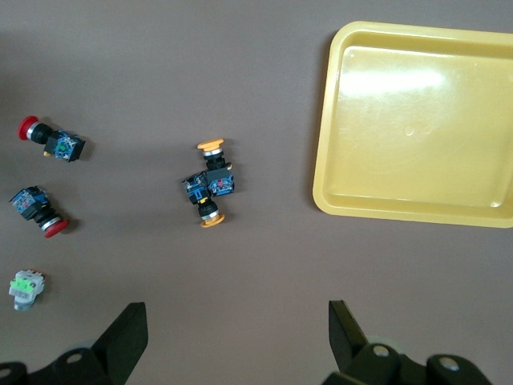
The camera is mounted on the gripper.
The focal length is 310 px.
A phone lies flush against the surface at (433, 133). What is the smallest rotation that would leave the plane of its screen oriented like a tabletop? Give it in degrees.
0
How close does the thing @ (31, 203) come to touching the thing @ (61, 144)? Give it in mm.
59
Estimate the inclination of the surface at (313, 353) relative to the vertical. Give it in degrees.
90
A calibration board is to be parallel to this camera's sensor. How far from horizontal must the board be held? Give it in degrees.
14
